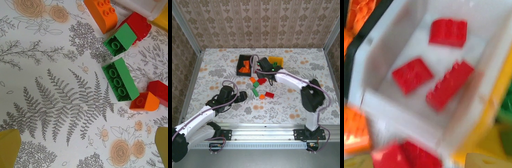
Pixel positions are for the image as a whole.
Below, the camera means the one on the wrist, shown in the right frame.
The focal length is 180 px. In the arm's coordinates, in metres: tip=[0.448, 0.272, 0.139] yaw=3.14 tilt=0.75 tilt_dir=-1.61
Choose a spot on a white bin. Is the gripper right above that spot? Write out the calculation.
White bin: at (383, 57)
Going straight down, the gripper lands at: (415, 156)
Offset right in the picture ≈ -0.034 m
Offset up in the picture ≈ 0.104 m
Picture right, in the arm's axes = (cos(yaw), sin(yaw)) = (cos(3.14), sin(3.14)) = (-1.000, 0.002)
Picture up, in the arm's axes = (-sin(yaw), cos(yaw)) = (-0.002, -1.000)
Move = offset right * picture right + offset up * picture up = -0.034 * (-1.000, 0.002) + 0.104 * (-0.002, -1.000) = (0.034, -0.104) m
Target = tip + move = (0.448, 0.272) + (0.034, -0.104) = (0.482, 0.168) m
Distance to move = sqrt(0.034^2 + (-0.104)^2) = 0.109 m
Lined up (within 0.02 m)? 0.109 >= 0.02, so no
